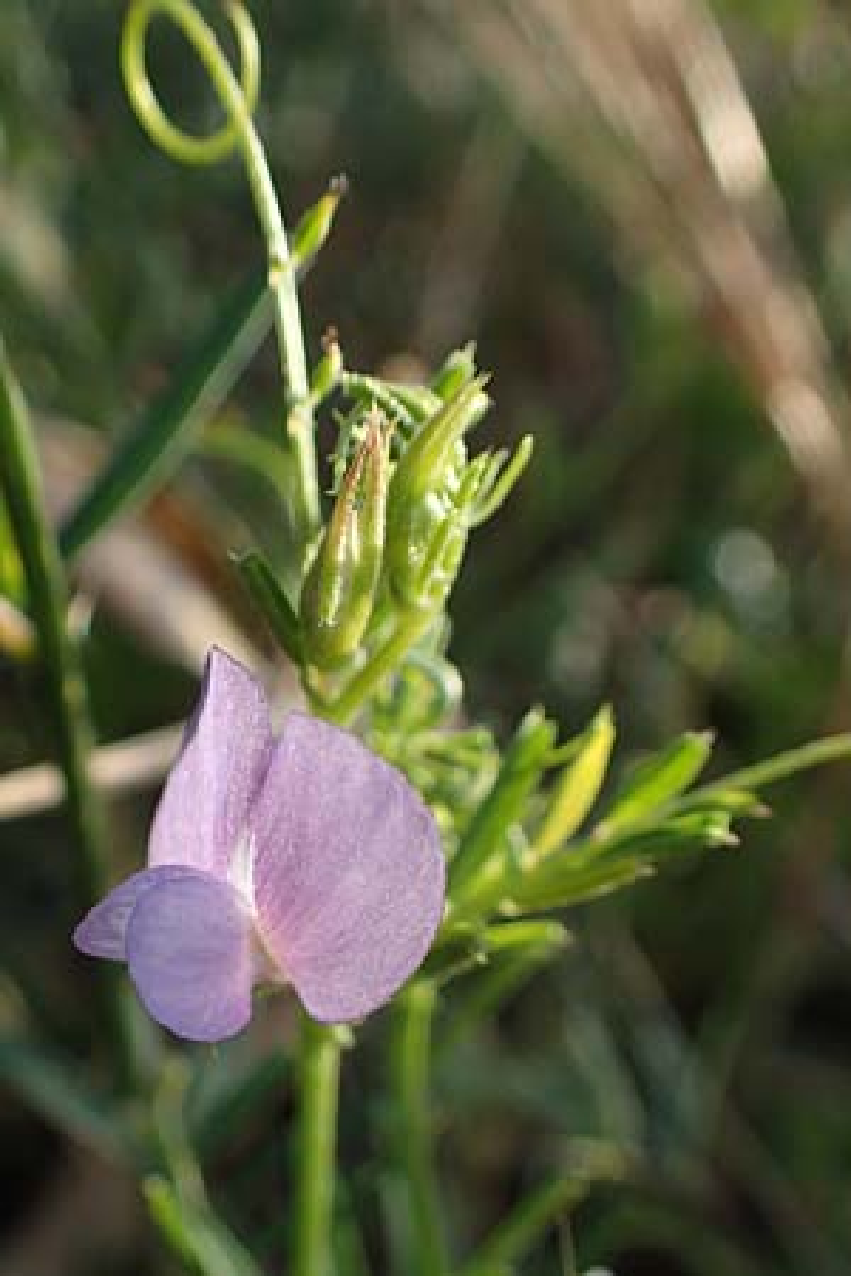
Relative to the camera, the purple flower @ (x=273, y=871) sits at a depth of 158 mm.
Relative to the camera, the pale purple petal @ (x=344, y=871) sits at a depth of 155 mm.
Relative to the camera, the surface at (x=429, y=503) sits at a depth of 171 mm.
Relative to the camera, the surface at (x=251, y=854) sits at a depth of 163 mm.
